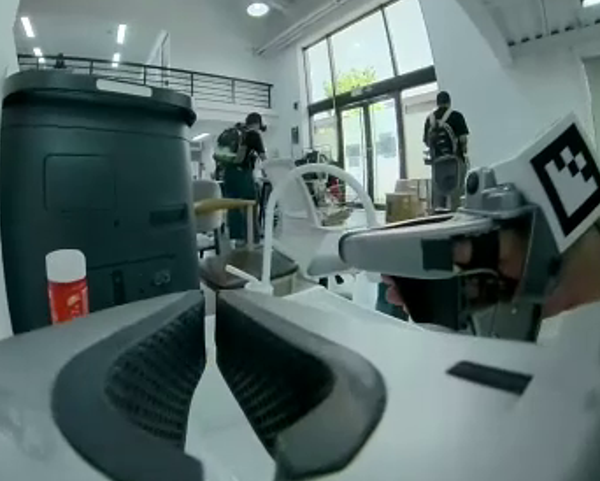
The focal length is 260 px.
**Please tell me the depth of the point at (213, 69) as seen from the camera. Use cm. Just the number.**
502.1

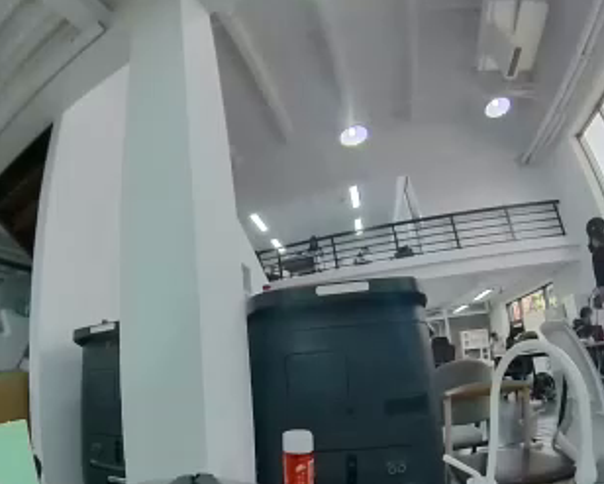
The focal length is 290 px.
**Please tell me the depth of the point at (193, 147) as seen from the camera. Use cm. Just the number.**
64.2

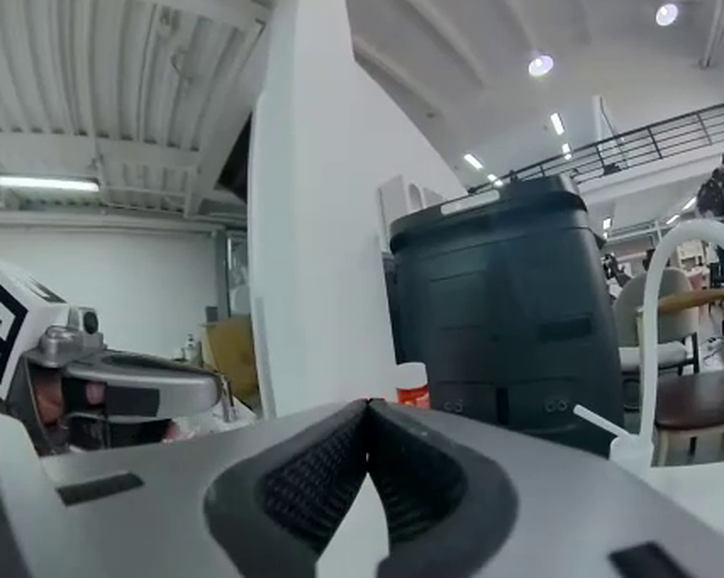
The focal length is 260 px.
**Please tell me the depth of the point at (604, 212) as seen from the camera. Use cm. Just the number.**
408.3

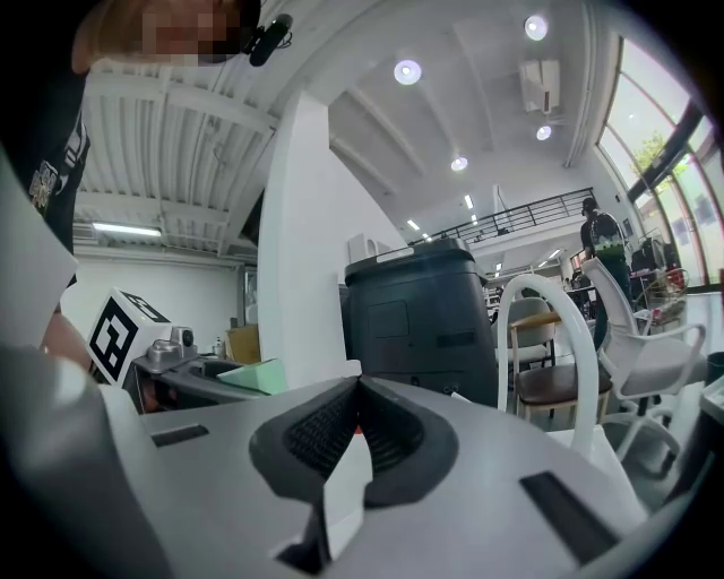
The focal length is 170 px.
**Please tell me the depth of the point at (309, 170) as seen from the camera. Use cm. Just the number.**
64.2

